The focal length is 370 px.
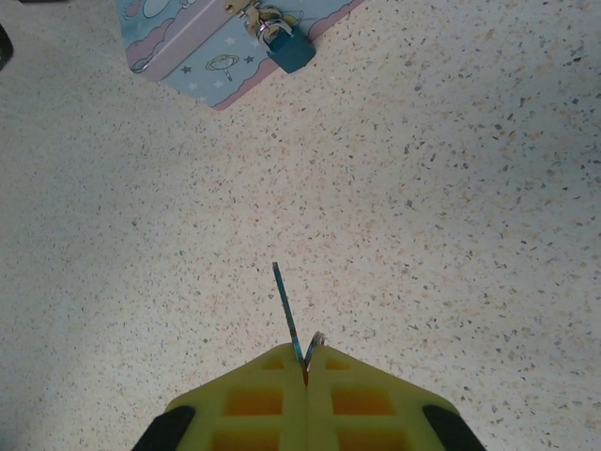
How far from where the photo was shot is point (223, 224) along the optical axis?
0.28 metres

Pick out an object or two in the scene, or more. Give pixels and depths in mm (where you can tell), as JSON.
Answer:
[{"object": "key", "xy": [285, 310]}, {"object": "small dark-blue padlock", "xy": [289, 49], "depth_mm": 238}, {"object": "pale blue patterned tin", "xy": [198, 56], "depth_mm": 236}]

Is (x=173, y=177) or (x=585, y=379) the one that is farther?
(x=173, y=177)

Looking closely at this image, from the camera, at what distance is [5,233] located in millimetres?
490

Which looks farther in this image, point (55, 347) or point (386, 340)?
point (55, 347)

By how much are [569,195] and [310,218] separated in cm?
14.0

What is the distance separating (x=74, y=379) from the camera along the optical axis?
0.37 metres

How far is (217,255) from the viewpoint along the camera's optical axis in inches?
11.09

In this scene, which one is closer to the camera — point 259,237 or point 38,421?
point 259,237

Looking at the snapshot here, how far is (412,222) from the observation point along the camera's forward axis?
20.6cm

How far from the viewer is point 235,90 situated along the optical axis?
0.28 metres

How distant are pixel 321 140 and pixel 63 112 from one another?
0.37m

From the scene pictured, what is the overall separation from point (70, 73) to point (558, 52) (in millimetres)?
491

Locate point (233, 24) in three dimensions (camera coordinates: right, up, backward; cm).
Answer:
(-4.1, 12.4, -22.1)

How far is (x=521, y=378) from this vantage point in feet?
0.56

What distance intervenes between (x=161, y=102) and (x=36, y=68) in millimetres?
294

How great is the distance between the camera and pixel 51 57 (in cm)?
47.1

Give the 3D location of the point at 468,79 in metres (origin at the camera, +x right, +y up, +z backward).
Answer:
(0.090, 0.082, -0.198)
